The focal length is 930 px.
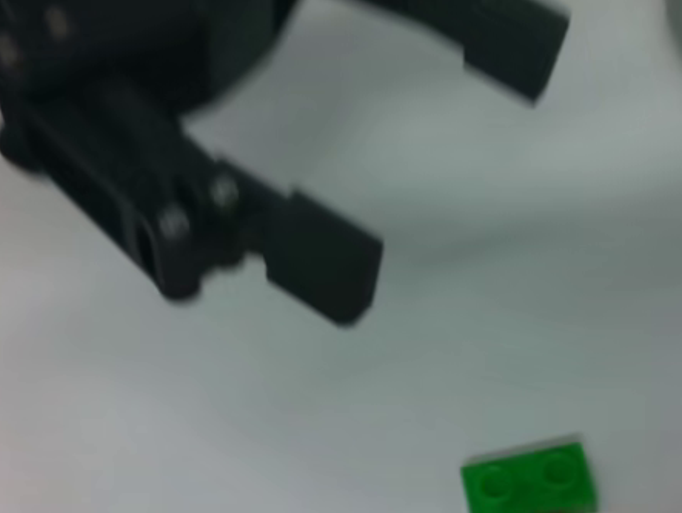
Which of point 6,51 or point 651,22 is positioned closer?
point 6,51

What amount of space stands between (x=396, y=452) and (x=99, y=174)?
0.125 meters

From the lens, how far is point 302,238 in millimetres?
177

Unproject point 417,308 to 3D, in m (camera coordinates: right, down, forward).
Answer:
(0.023, 0.016, 0.280)

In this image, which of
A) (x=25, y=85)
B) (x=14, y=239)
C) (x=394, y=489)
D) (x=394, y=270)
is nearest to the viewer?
(x=25, y=85)

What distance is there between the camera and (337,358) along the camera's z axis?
27.8 cm

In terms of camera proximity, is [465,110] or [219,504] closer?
[219,504]

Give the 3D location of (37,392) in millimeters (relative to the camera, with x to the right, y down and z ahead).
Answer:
(-94, 42, 296)

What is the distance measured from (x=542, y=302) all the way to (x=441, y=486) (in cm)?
6.2

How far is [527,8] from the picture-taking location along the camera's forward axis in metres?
0.226

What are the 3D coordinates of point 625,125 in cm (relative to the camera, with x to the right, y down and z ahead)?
(9.2, -4.2, 29.8)

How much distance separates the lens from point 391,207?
0.302m

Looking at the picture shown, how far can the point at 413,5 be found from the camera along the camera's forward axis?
0.230 meters

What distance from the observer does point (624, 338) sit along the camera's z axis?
25.9cm

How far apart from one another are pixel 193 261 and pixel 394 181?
0.143 m

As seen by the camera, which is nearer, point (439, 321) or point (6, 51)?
point (6, 51)

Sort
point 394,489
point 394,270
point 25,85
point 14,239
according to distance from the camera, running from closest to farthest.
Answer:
1. point 25,85
2. point 394,489
3. point 394,270
4. point 14,239

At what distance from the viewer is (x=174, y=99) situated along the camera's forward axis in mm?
199

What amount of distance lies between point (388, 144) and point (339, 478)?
11.7 centimetres

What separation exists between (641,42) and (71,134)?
0.693 ft

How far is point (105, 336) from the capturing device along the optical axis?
302 millimetres

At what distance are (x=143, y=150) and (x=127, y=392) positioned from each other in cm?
13.4

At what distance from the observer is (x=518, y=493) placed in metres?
0.237
